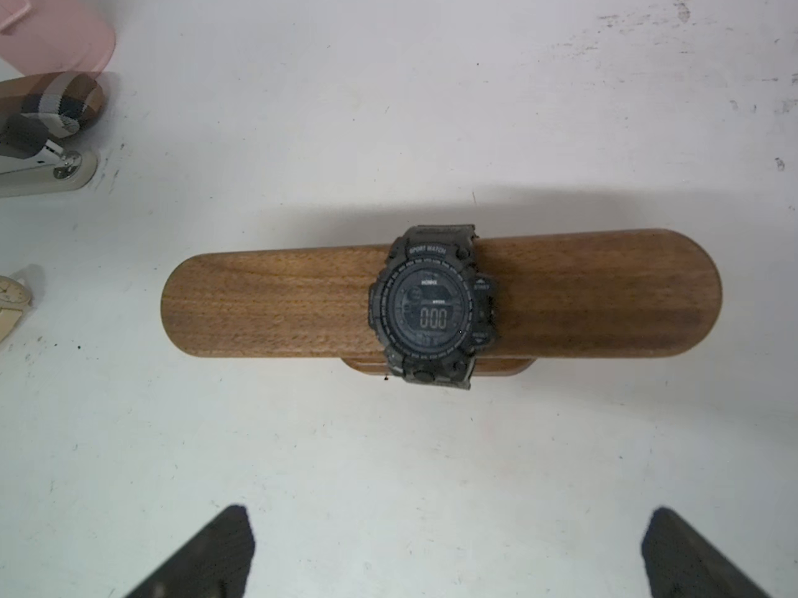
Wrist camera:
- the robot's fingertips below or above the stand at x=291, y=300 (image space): below
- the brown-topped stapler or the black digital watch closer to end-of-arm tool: black digital watch
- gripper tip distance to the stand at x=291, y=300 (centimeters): 13.3
